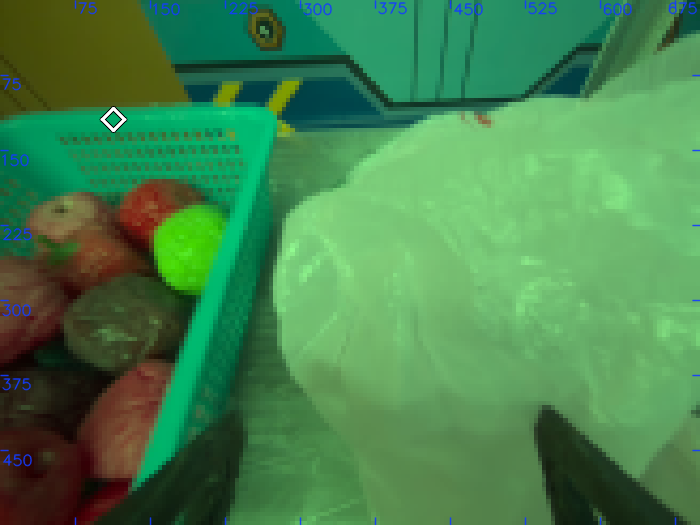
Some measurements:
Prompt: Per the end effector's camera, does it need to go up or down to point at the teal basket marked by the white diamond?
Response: up

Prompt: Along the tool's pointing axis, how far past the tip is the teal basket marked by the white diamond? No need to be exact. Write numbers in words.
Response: two hundred thirty-seven millimetres

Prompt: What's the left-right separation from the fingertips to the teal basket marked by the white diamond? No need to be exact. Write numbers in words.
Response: left: two hundred sixty-two millimetres

